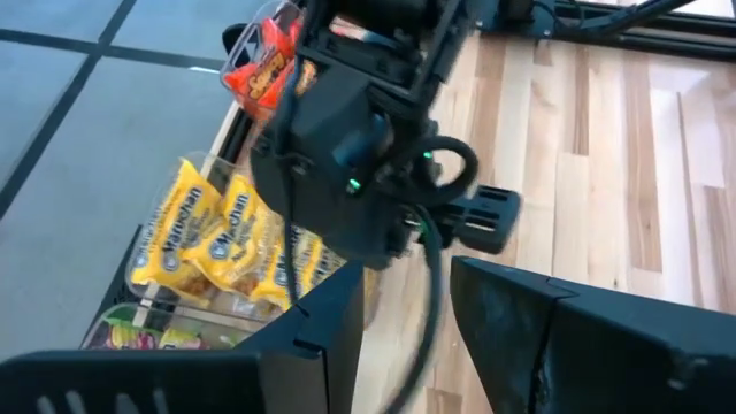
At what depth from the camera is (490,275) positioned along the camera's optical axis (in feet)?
0.276

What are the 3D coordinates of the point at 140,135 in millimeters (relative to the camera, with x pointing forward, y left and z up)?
(1539, 961, 315)

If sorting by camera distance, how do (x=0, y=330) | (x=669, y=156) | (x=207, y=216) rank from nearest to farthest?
(x=207, y=216) < (x=669, y=156) < (x=0, y=330)

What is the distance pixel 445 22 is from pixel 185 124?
5.298ft

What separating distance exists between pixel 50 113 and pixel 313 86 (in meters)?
1.980

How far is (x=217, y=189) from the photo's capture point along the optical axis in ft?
1.504

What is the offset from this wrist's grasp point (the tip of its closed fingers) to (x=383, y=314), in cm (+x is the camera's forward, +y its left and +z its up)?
(34.0, -0.5, -10.6)

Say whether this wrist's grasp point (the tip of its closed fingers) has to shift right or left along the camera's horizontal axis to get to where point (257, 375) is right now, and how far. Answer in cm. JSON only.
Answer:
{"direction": "left", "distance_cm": 2.1}

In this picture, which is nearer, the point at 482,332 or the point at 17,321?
the point at 482,332

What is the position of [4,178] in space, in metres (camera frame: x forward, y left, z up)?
(1.461, 1.456, 0.126)

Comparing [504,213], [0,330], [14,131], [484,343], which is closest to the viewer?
[484,343]

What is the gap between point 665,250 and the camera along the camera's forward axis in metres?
0.469

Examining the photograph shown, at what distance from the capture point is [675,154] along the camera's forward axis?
525 mm

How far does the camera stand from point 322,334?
0.210 feet

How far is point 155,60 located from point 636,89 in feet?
6.148

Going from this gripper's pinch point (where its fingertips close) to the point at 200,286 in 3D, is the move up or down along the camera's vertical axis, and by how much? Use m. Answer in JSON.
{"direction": "down", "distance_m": 0.065}

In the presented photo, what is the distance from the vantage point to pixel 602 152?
1.742 ft

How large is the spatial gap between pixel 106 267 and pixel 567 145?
1488mm

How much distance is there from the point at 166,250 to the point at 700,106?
760 millimetres

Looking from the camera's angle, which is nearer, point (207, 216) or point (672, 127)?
point (207, 216)

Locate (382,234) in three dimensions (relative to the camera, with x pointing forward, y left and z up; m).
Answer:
(0.241, -0.007, -0.015)

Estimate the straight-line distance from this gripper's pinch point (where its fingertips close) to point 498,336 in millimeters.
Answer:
39

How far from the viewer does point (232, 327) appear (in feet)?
1.280

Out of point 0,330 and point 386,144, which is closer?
point 386,144

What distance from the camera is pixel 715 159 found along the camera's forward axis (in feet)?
1.705

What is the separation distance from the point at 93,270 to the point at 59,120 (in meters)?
0.742

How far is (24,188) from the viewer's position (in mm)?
1444
